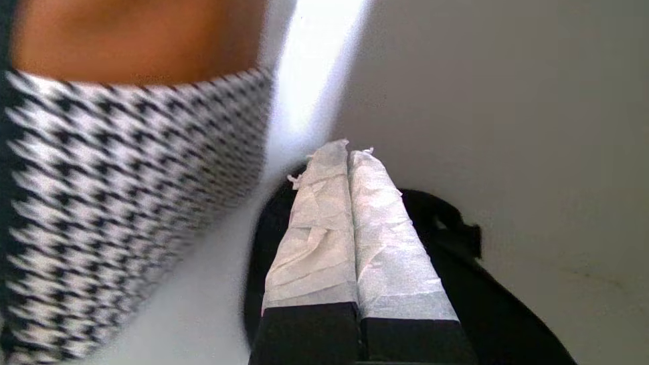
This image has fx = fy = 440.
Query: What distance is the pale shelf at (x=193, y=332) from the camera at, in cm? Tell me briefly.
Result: The pale shelf at (x=193, y=332) sits about 38.1 cm away.
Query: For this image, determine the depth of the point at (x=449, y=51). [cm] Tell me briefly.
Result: About 57.9 cm from the camera.
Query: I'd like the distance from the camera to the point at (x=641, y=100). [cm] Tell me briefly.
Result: It's roughly 60.5 cm from the lens.
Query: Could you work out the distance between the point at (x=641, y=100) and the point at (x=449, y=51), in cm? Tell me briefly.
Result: roughly 27.4 cm
